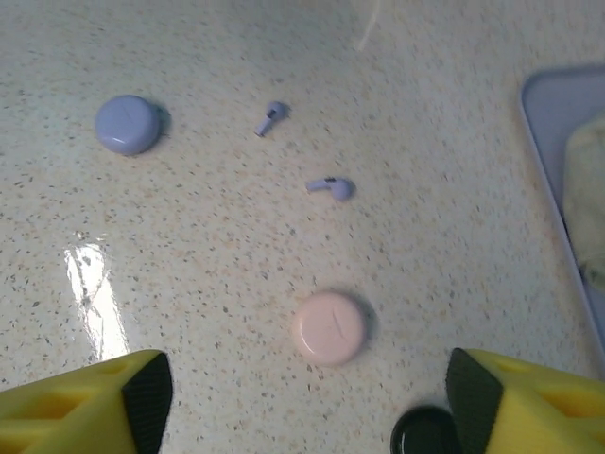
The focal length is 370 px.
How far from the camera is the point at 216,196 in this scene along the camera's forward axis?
0.287m

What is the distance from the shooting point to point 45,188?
0.950 feet

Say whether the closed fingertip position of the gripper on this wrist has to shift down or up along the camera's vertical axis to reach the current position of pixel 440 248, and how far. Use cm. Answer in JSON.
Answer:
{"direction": "up", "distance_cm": 2.2}

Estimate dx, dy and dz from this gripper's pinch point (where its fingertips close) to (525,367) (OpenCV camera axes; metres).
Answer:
(0.045, -0.006, -0.016)

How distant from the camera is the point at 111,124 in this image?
0.933 feet

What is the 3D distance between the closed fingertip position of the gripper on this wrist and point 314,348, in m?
0.149

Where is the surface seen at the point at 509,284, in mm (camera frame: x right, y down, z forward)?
(148, 39, 266)

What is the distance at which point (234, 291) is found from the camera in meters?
0.266

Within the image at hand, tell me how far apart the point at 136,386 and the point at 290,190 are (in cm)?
22.2

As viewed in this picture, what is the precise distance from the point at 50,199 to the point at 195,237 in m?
0.121

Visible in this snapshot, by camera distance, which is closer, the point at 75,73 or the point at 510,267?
the point at 510,267

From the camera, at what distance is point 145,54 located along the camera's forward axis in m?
0.327

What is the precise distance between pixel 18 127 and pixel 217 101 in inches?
6.59

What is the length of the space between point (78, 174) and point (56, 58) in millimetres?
121

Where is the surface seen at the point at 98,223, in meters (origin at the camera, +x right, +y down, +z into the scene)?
(-0.157, -0.005, 0.281)

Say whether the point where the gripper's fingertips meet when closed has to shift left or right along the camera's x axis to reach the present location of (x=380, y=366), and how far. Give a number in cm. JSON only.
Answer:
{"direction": "right", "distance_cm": 5.1}

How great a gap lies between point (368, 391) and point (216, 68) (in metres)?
0.286

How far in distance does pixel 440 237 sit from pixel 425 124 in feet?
0.319

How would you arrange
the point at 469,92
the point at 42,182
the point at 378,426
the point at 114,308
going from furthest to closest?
the point at 469,92 > the point at 42,182 > the point at 114,308 > the point at 378,426

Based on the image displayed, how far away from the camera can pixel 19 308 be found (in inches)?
10.35

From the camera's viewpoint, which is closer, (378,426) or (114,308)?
(378,426)

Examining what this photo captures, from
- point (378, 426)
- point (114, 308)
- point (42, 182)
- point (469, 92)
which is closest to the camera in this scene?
point (378, 426)

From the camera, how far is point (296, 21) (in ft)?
1.104

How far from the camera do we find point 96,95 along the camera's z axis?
1.033 ft

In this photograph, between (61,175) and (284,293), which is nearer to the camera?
(284,293)

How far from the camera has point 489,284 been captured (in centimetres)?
26.6

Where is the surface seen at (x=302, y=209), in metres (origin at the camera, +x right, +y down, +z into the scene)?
(-0.001, -0.016, 0.284)
